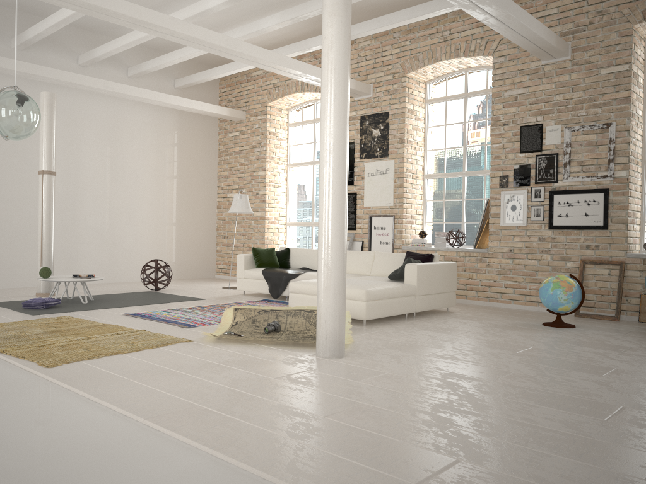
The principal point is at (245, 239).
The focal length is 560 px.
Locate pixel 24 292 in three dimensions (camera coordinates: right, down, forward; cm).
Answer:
(-354, 86, 901)

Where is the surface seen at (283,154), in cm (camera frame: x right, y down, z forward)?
(82, -183, 1211)

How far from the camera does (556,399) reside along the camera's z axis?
11.6 feet

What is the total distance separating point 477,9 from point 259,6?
164 inches

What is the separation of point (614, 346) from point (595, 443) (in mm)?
3082

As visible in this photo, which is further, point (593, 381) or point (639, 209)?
point (639, 209)

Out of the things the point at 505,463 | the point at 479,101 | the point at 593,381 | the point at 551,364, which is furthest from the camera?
the point at 479,101

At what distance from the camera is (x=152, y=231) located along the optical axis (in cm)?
1166

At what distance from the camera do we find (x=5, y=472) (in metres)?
2.38

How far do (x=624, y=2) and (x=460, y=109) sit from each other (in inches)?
107

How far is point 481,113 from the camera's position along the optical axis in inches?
361

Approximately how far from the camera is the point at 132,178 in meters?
11.3

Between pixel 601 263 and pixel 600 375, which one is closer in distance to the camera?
pixel 600 375

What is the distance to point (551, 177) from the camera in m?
7.76

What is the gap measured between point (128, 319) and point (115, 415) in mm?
3347

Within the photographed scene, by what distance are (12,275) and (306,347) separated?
21.4ft

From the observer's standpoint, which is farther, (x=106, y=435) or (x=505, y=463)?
(x=106, y=435)

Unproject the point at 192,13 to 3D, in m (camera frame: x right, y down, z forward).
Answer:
(-0.75, -3.20, 7.98)

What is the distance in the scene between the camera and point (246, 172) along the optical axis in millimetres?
12182

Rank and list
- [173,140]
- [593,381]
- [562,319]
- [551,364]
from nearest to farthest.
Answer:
[593,381], [551,364], [562,319], [173,140]

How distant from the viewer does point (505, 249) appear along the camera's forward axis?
8210 mm

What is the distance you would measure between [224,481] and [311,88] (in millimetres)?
9493

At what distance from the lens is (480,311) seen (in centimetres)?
777
